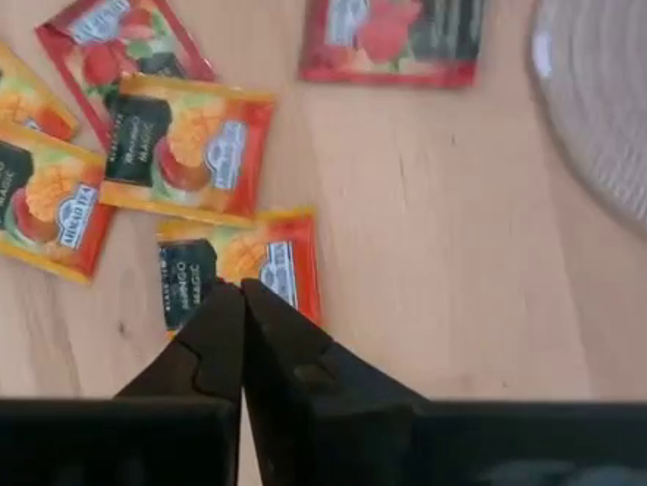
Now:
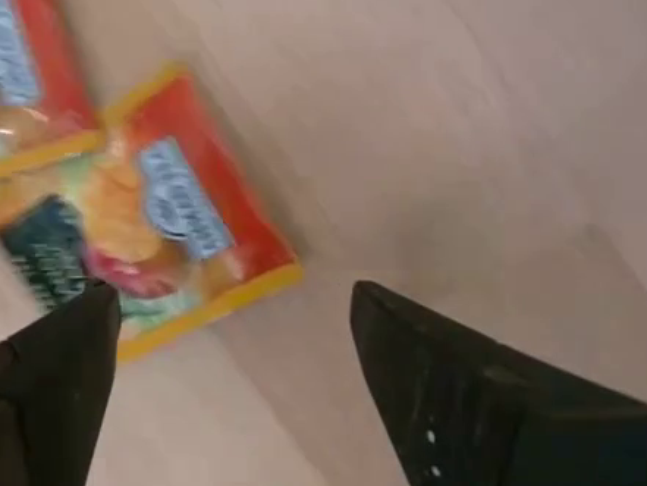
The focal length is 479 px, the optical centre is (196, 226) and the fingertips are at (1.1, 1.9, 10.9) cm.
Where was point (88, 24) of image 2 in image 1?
[276, 169]
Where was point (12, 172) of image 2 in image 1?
[191, 218]
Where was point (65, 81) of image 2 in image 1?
[248, 188]
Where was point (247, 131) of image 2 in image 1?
[330, 259]
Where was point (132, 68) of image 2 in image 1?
[287, 200]
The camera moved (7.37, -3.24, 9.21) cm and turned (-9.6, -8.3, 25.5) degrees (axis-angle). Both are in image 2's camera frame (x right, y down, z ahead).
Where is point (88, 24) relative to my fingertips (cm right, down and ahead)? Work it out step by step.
Same point in image 1: (276, 169)
Lens distortion: small
Without the rotation = (276, 169) rotated by (9.6, 8.3, -25.5) degrees = (299, 37)
Parallax in x = 299 − 88 = 211 px
Pixels from centre = 299 − 196 = 103 px
Depth = (focal length × move right − pixels from centre × move ahead) ÷ parallax = (479 × 7.37 − 103 × 9.21) ÷ 211 = (3530.23 − 948.63) ÷ 211 = 2581.6 ÷ 211 = 12.2 cm
Right of the camera = (x − centre x) × depth ÷ focal length = (88 − 196) × 12.2 ÷ 479 = -2.8 cm
Down from the camera = (y − centre y) × depth ÷ focal length = (24 − 226) × 12.2 ÷ 479 = -5.1 cm
From the fingertips = (right, down, depth) − fingertips = (-2.8, -5.1, 12.2) − (1.1, 1.9, 10.9) = (-3.9, -7.0, 1.3) cm
Would the fingertips close on that exact spot? no
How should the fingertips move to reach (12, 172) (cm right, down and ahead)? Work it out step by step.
Same point in image 1: (191, 218)
Lens distortion: small
Without the rotation = (191, 218) rotated by (9.6, 8.3, -25.5) degrees = (238, 126)
Parallax in x = 238 − 12 = 226 px
Pixels from centre = 238 − 196 = 42 px
Depth = (focal length × move right − pixels from centre × move ahead) ÷ parallax = (479 × 7.37 − 42 × 9.21) ÷ 226 = (3530.23 − 386.82) ÷ 226 = 3143.41 ÷ 226 = 13.9 cm
Right of the camera = (x − centre x) × depth ÷ focal length = (12 − 196) × 13.9 ÷ 479 = -5.3 cm
Down from the camera = (y − centre y) × depth ÷ focal length = (172 − 226) × 13.9 ÷ 479 = -1.6 cm
From the fingertips = (right, down, depth) − fingertips = (-5.3, -1.6, 13.9) − (1.1, 1.9, 10.9) = (-6.4, -3.5, 3.0) cm
Would the fingertips close on that exact spot? no
